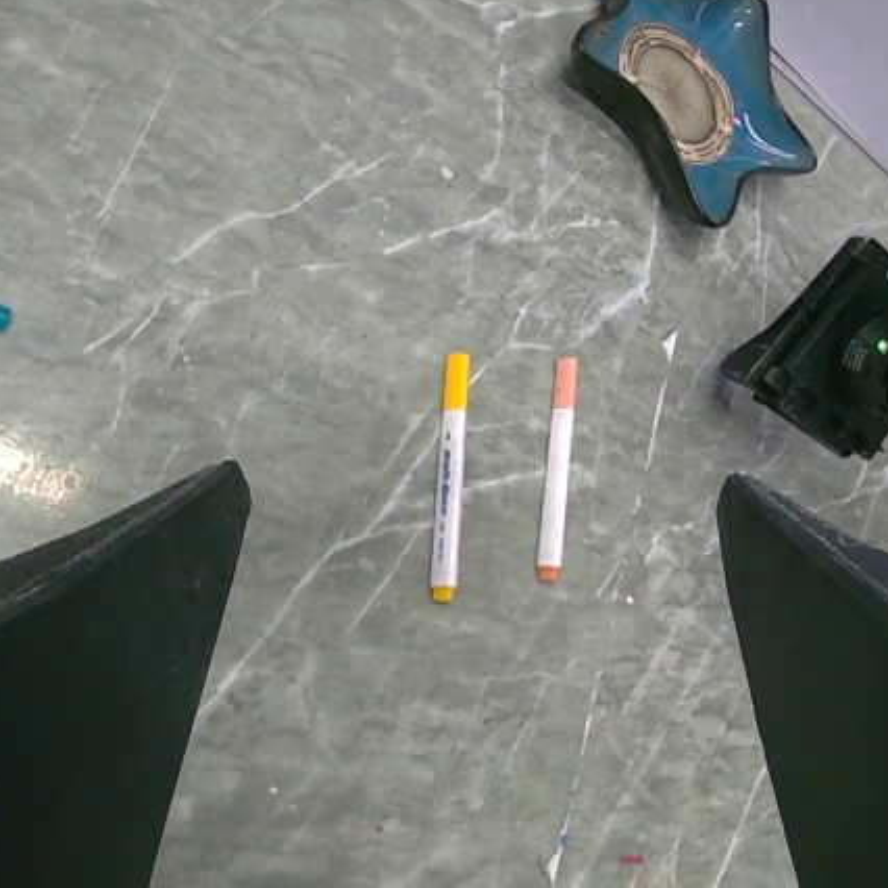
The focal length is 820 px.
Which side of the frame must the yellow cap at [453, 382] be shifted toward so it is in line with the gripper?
right
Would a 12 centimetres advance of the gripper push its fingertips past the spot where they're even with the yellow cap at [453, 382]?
no
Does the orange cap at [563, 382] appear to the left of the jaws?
no
